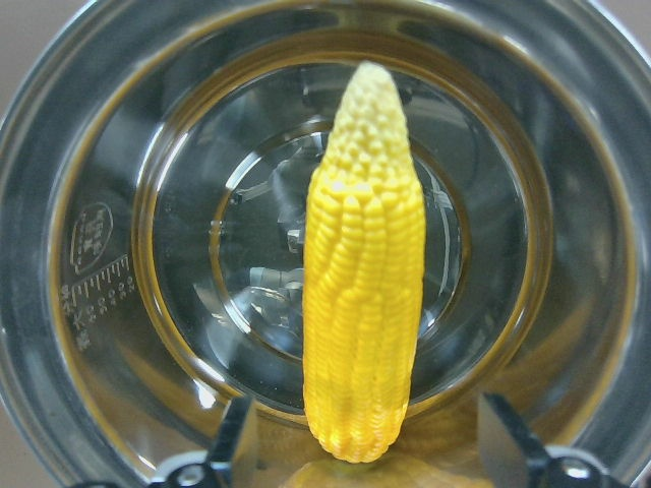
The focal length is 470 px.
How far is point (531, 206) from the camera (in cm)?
21.1
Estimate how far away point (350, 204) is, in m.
0.150
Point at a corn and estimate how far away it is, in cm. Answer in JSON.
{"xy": [364, 228], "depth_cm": 15.7}
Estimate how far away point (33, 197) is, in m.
0.152
